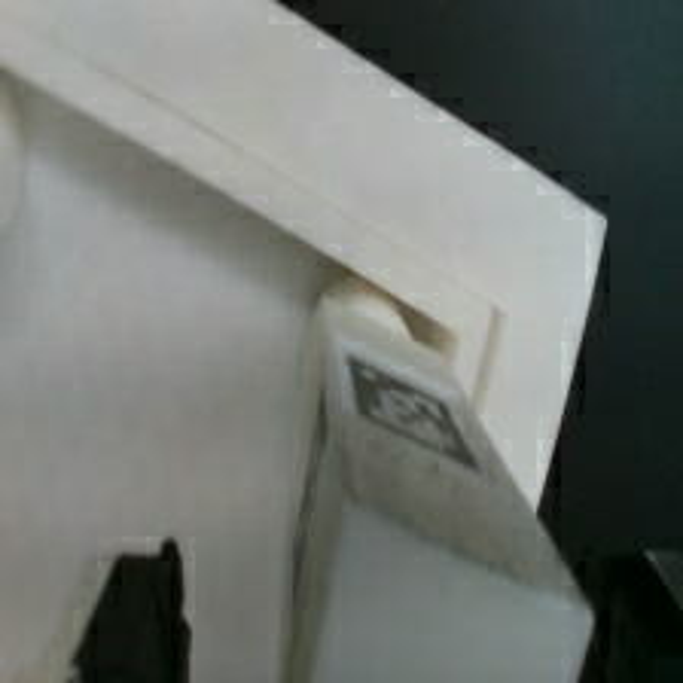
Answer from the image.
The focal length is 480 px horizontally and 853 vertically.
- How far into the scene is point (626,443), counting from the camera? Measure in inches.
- ~6.1 inches
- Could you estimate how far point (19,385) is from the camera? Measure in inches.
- ~5.5 inches
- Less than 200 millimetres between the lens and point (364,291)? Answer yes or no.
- yes
